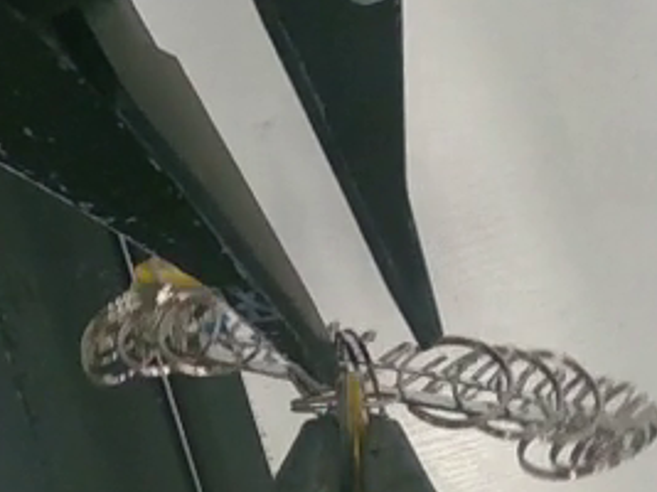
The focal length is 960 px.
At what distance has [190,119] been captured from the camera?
15.6 centimetres

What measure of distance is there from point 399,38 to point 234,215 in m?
0.040

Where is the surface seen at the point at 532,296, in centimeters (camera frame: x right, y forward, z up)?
(9.3, 43.4, -2.3)

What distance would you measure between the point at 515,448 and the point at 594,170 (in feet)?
0.430

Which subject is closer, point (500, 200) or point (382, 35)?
point (382, 35)

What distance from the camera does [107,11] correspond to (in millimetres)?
137

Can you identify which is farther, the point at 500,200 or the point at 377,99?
the point at 500,200

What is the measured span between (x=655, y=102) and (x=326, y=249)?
16.3cm

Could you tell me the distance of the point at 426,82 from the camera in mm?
440

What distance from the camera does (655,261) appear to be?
43.3 centimetres

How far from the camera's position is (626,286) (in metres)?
0.433

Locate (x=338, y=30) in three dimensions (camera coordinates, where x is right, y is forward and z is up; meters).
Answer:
(0.001, 0.123, 0.027)

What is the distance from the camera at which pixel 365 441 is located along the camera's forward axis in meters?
0.130

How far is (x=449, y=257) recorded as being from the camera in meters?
0.437

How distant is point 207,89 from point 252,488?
184 millimetres

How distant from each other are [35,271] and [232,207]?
311 mm

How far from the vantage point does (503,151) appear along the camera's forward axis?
17.21 inches

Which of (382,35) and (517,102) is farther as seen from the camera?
(517,102)

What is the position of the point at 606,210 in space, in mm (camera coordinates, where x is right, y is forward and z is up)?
(127, 434, 16)

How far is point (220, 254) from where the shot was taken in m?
0.146

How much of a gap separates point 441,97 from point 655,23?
10.2 centimetres
